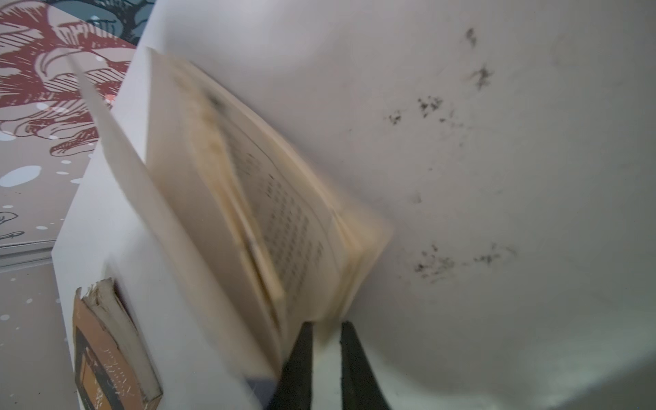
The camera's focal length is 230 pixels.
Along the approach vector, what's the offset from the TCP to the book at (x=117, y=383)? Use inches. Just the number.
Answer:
3.0
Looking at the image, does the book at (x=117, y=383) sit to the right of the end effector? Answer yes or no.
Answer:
No.
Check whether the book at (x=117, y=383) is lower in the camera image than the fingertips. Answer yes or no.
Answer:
Yes.
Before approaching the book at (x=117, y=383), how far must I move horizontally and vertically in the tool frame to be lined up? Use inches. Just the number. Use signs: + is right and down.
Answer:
-9.0, 7.4
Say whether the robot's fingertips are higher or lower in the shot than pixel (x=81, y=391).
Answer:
Higher.
